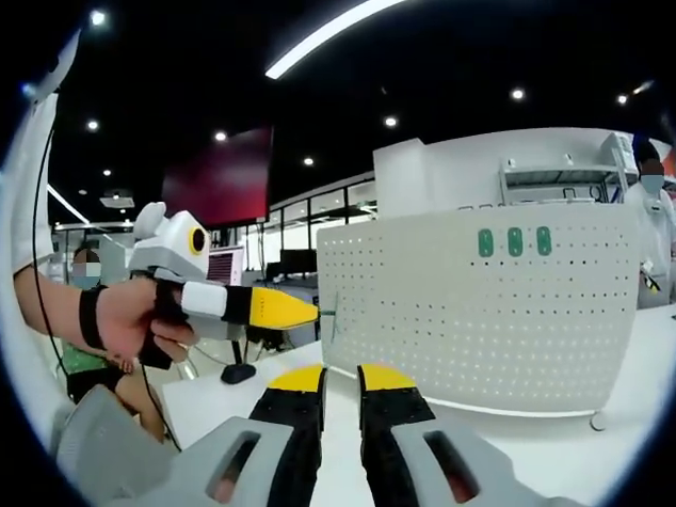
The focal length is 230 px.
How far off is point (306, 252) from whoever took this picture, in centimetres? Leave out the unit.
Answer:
321.8
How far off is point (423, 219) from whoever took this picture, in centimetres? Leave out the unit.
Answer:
38.3
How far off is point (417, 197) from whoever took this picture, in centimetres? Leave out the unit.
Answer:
257.1
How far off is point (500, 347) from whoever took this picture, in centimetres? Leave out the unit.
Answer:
28.0
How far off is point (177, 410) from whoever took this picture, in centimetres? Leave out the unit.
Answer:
29.0
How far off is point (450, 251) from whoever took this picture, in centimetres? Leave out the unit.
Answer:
35.0
